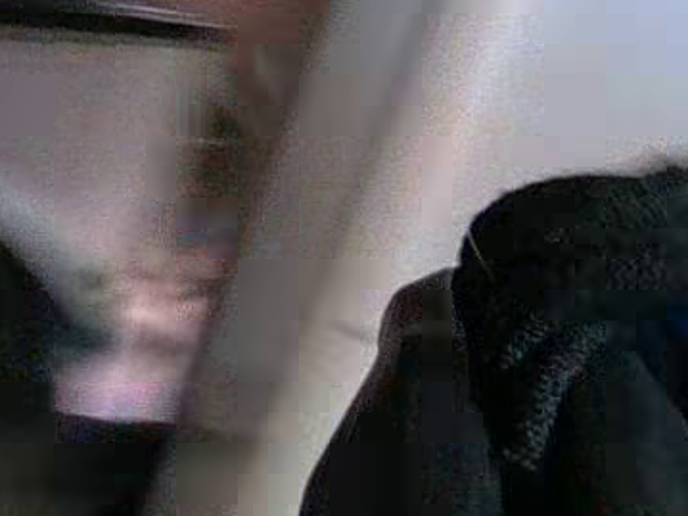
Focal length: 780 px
Estimate the distance between the camera and pixel 535,457. Measure in millimetres.
=> approximately 62 mm
Estimate the distance between the camera and pixel 562,305. Measure in millimetres.
=> approximately 67 mm
Estimate the distance between the camera and pixel 428,444. Measure in millimetres.
=> approximately 61 mm
Estimate the distance between the camera and pixel 665,407. Measure in millimetres.
=> approximately 64 mm
Estimate the distance between the camera and pixel 481,396. Measure in millimetres.
=> approximately 65 mm
Estimate the distance between the camera and pixel 664,248. Measure in millimetres.
=> approximately 73 mm
I need to know: is pixel 487,288 over 40 mm from the camera?
=> yes
